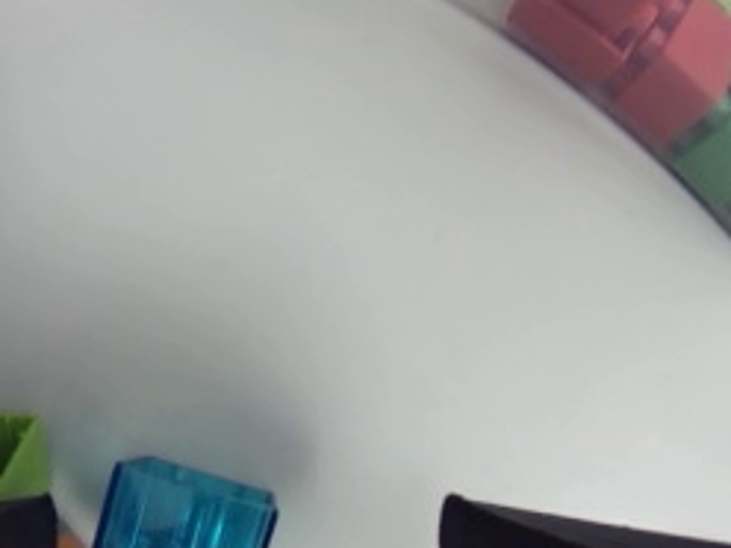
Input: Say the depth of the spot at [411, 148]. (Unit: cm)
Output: Approximately 16.8cm.
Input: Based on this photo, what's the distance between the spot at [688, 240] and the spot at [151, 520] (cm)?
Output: Approximately 15.5cm.
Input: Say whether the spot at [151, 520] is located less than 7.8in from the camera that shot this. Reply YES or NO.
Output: YES.
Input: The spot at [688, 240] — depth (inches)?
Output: Approximately 6.9in.
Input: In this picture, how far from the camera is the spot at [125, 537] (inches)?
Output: Approximately 4.3in.
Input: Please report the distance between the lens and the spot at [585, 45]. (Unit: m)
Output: Approximately 0.159m.
